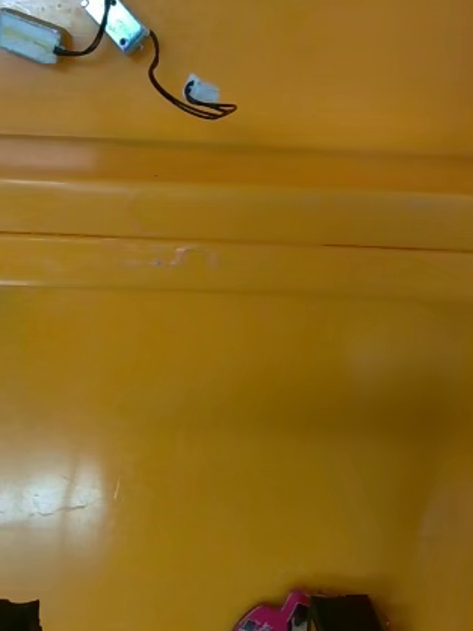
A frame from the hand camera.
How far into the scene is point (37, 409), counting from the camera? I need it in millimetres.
About 244 millimetres
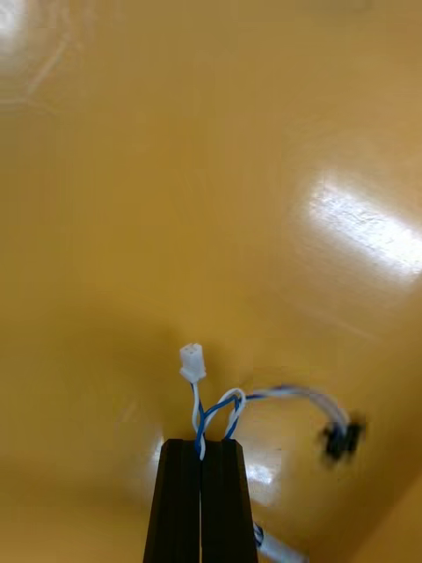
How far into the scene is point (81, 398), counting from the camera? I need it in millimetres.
About 102 millimetres
